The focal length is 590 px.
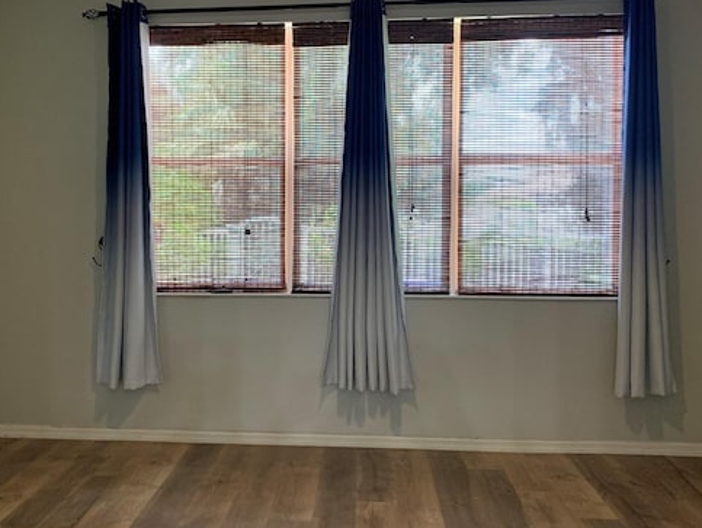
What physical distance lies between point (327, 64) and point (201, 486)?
2.31 metres

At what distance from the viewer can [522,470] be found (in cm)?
315

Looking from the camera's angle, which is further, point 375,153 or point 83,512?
point 375,153

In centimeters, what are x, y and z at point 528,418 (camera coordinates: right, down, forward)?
(98, 85, 338)

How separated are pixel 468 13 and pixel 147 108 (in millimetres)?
1858

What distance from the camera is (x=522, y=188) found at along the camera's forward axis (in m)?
3.28

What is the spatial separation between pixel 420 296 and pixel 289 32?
1.66 meters

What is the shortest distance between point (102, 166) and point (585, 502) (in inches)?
120

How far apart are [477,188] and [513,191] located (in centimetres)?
20

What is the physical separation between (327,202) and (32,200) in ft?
5.69

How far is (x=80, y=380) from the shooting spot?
340cm

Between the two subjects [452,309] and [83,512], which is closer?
[83,512]

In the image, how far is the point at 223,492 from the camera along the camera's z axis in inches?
111

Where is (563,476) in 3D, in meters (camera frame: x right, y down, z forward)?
(1.07, 1.07, 3.09)

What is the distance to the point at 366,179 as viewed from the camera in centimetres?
314

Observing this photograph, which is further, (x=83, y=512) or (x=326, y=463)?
(x=326, y=463)

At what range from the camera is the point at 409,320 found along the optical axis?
131 inches

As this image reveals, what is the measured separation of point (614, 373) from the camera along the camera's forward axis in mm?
3339

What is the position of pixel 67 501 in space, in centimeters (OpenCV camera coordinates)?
(-131, 109, 269)

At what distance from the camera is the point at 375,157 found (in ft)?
10.3

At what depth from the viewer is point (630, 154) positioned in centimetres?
312
